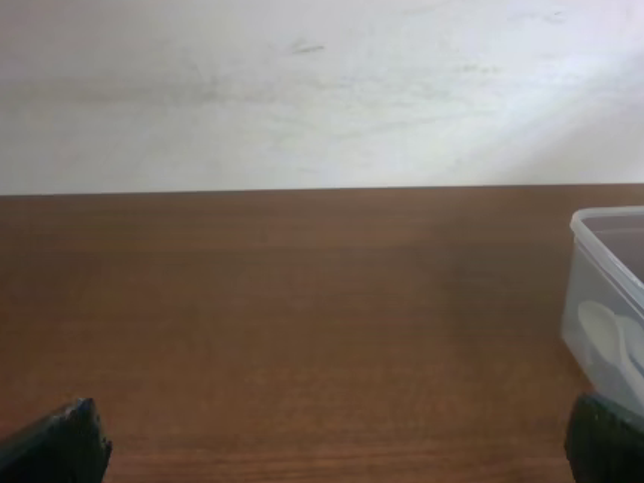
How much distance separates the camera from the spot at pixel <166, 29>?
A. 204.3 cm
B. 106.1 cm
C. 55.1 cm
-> C
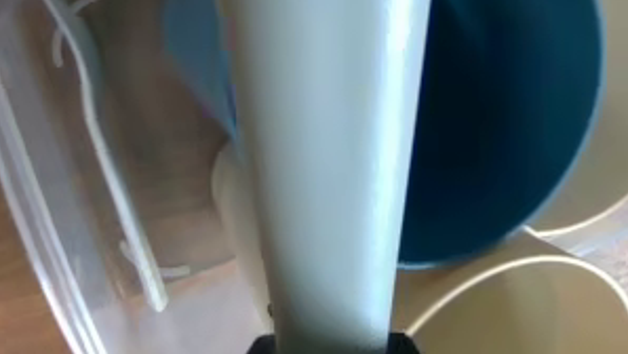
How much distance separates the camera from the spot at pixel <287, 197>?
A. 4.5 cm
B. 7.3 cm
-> B
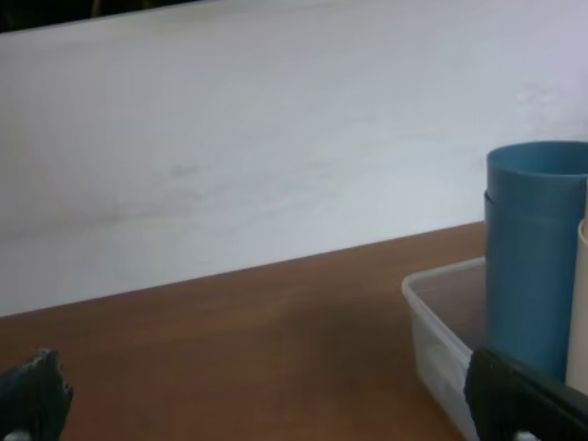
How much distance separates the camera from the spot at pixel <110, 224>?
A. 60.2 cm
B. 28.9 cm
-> A
